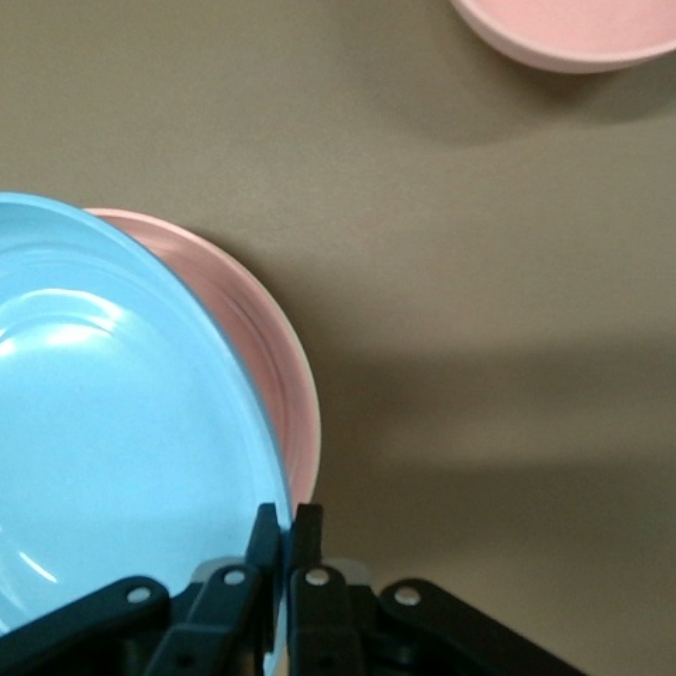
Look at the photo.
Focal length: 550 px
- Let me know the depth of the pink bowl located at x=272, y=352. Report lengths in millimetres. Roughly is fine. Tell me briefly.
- 248 mm or so.
